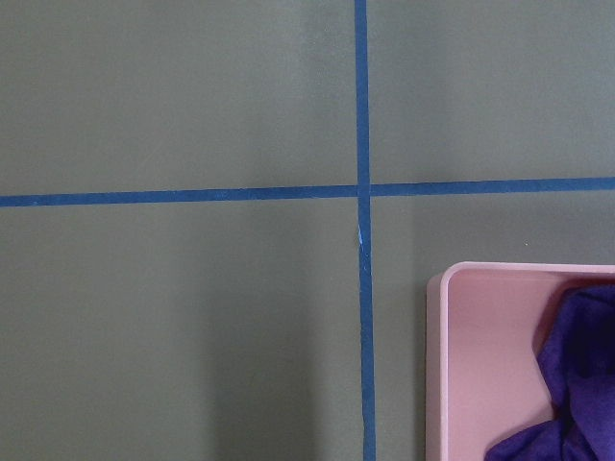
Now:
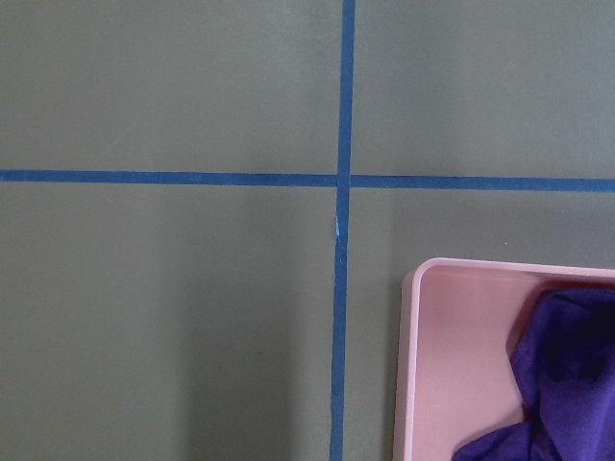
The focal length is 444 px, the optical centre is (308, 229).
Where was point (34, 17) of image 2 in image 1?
[59, 48]
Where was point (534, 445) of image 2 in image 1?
[566, 441]
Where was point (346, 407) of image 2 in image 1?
[377, 412]
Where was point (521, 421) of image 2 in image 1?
[551, 418]
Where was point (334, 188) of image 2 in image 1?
[355, 198]
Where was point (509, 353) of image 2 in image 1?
[536, 352]
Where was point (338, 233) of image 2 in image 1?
[361, 242]
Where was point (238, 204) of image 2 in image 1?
[263, 217]
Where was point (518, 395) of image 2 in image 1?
[547, 392]
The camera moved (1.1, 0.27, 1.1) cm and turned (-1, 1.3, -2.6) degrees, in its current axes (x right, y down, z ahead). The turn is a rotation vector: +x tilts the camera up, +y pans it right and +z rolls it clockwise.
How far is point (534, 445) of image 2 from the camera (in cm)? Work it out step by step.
Same point in image 1: (566, 441)
Lens distortion: small
Corrected for the turn = (566, 441) rotated by (1, -1.3, 2.6) degrees = (541, 440)
Shift in x = 541 − 534 = 7 px, too small to triangulate
Estimated depth ≈ 30.9 cm
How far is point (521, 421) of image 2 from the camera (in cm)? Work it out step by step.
Same point in image 1: (551, 418)
Lens distortion: small
Corrected for the turn = (551, 418) rotated by (1, -1.3, 2.6) degrees = (528, 417)
Shift in x = 528 − 521 = 7 px, too small to triangulate
Estimated depth ≈ 33.6 cm
